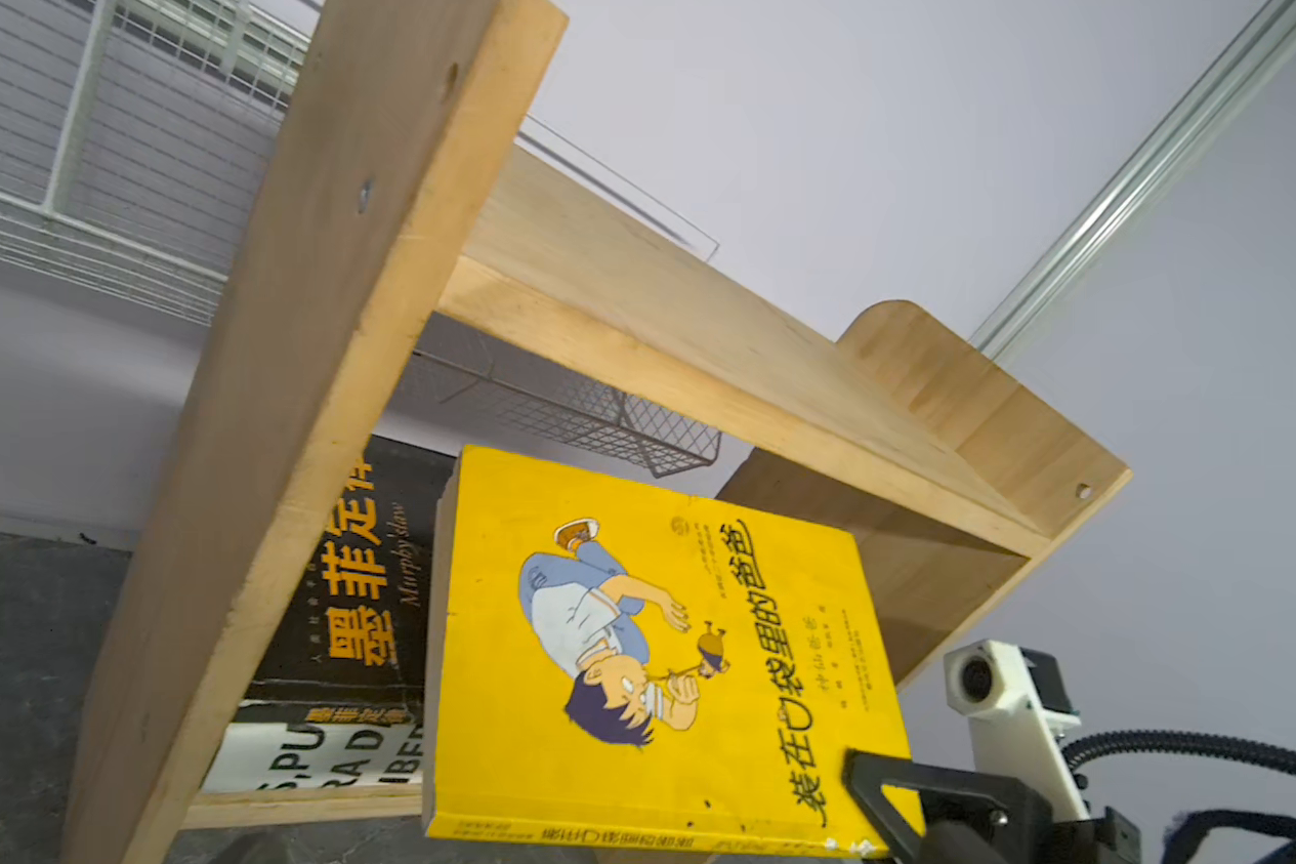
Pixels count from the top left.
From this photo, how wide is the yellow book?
From the image, the width of the yellow book is estimated at 14.2 centimeters.

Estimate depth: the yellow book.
The yellow book is at a depth of 27.9 centimeters.

